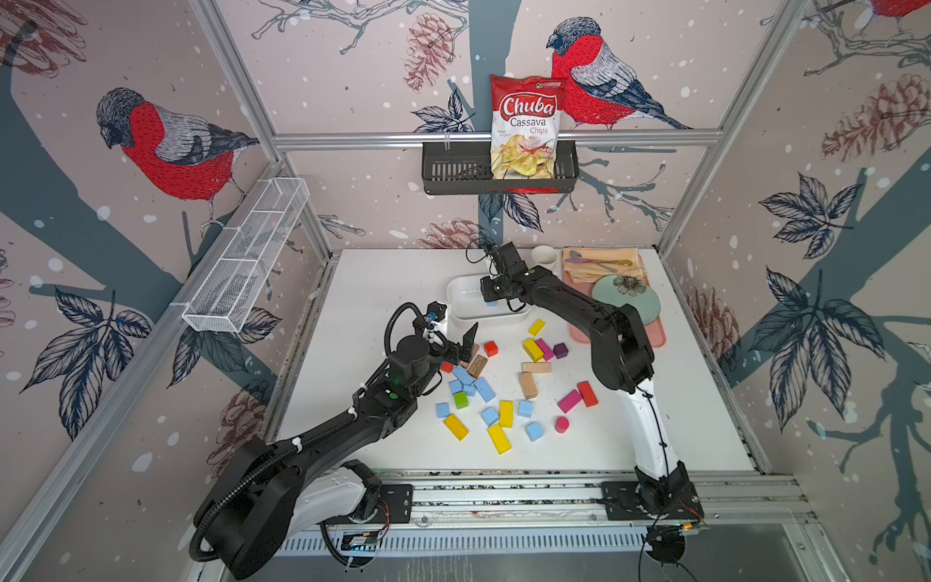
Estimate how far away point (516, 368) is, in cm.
95.0
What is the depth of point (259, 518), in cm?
40.4
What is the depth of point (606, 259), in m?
1.180
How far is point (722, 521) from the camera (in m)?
0.729
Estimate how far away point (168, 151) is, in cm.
65.9
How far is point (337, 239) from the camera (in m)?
1.225
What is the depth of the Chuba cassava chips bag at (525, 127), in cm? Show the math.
Endpoints: (491, 126), (559, 128)
Physical span ≈ 16.6 cm
Apparent span = √((559 − 491)² + (128 − 126)²) = 68 px
Focal length ≈ 350 px
Depth = focal length × physical span / apparent span = 350 × 16.6 / 68 = 85.4 cm
